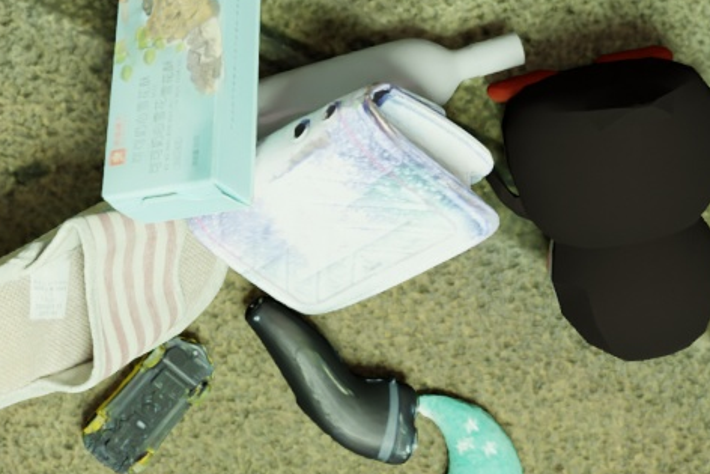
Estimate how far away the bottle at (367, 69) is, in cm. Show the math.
Edges: (258, 101), (524, 55)
True span ≈ 17.1 cm
Span in the image = √((524 - 258)² + (101 - 55)²) = 270 px
Focal length ≈ 1380 px
Depth = focal length · true span / span in the image = 1380 · 17.1 / 270 = 87.4 cm
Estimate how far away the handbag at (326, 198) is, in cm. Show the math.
Edges: (225, 263), (475, 138)
True span ≈ 16.9 cm
Span in the image = √((475 - 225)² + (263 - 138)²) = 280 px
Depth = focal length · true span / span in the image = 1380 · 16.9 / 280 = 83.3 cm
